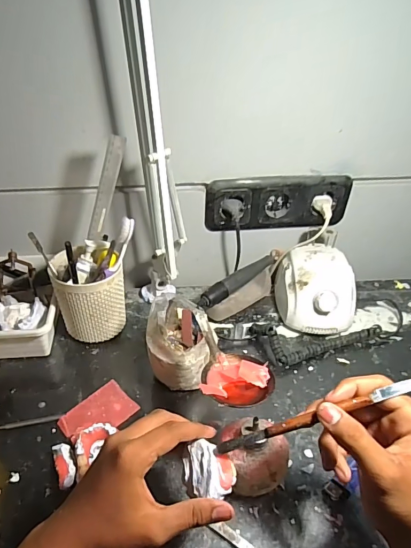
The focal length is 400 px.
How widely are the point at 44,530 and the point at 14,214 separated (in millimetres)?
465

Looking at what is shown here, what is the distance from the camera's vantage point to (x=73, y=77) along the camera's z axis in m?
0.53

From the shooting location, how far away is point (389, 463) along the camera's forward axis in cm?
28.0

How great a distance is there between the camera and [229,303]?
0.64m

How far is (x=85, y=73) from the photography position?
0.53m

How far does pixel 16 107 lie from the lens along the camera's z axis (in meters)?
0.54

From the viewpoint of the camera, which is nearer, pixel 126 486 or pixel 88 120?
pixel 126 486

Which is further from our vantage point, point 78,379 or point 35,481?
point 78,379

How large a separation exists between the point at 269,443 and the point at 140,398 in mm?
182

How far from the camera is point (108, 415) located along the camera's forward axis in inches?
18.08

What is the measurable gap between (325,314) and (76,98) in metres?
0.43

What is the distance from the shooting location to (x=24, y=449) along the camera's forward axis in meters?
0.42

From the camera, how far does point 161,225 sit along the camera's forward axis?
0.56m

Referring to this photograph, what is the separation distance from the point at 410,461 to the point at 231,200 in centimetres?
43.5

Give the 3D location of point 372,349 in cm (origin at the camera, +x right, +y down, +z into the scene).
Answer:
(23.6, 11.2, 58.0)

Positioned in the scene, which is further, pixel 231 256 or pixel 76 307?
pixel 231 256

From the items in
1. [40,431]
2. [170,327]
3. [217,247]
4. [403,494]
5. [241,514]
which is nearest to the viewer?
[403,494]

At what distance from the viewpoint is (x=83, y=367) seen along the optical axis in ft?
1.75

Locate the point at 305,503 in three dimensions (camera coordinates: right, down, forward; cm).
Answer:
(10.3, 23.8, 38.8)

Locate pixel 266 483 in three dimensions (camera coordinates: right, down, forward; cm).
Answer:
(5.9, 20.6, 36.9)

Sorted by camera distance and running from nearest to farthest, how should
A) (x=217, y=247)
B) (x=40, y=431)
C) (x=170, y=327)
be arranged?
1. (x=40, y=431)
2. (x=170, y=327)
3. (x=217, y=247)

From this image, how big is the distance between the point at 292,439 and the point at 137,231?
0.39m

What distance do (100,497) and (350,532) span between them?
250mm
